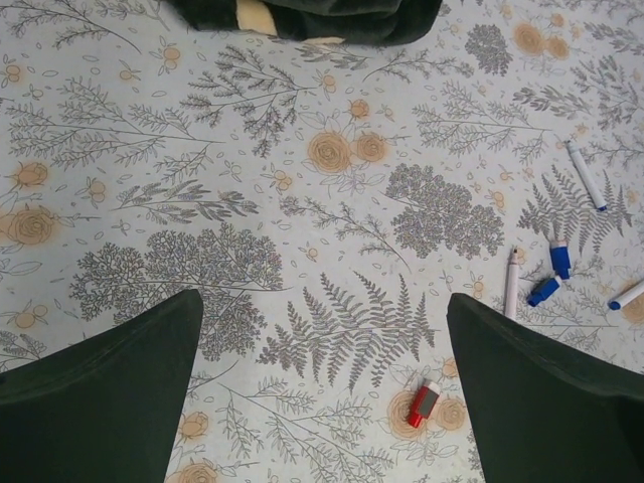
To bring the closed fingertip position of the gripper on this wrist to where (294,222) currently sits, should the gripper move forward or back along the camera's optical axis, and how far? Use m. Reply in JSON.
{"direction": "forward", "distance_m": 0.219}

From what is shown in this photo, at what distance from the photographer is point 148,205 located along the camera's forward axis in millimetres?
340

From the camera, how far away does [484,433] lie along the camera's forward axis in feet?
0.38

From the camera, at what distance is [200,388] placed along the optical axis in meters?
0.32

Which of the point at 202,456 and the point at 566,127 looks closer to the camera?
the point at 202,456

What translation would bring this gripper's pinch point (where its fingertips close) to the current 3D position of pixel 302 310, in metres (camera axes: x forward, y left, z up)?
(0.207, 0.018, -0.036)

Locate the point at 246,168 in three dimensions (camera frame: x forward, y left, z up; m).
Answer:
(0.366, 0.063, 0.061)

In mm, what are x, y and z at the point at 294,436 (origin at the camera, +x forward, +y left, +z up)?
(335, 21, -151)

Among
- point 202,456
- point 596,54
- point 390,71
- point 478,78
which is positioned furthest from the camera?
point 596,54

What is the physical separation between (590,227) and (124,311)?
459 mm

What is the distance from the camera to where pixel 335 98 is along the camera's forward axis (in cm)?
40.2

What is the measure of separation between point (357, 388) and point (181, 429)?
139 millimetres

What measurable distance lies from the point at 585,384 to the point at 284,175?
1.055 ft

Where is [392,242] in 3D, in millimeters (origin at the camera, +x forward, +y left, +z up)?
(389, -64, 0)

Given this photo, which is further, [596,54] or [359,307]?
[596,54]

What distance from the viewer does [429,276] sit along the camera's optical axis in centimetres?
39.2

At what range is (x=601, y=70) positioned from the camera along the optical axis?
50.6 cm

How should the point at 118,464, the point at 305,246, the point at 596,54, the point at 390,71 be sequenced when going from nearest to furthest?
the point at 118,464 → the point at 305,246 → the point at 390,71 → the point at 596,54

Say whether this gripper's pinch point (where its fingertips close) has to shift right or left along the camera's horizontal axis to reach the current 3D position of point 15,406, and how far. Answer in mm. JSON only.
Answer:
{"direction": "left", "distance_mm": 46}

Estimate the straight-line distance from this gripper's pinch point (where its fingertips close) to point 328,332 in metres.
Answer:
0.22

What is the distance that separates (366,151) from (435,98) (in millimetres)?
100

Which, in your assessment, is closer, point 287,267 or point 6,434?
point 6,434

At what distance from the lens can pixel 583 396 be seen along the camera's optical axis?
0.07 meters

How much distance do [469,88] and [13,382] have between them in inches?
18.24

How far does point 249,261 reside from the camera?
1.154 feet

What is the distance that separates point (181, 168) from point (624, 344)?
1.532 feet

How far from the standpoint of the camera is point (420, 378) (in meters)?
0.37
